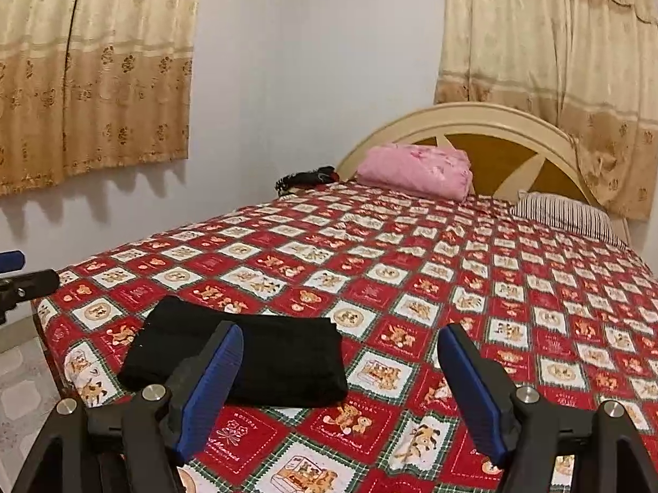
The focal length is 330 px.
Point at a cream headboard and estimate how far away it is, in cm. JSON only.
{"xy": [514, 151], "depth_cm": 165.3}
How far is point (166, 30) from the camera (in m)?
1.20
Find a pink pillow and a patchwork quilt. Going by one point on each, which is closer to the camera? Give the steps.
Pink pillow: at (440, 172), depth ~ 155.1 cm
Patchwork quilt: at (377, 477), depth ~ 25.2 cm
Depths: 25.2 < 155.1
Answer: patchwork quilt
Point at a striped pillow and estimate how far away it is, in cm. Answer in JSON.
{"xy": [556, 211], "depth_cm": 137.2}
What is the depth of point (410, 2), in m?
1.75
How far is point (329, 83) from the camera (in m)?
2.16
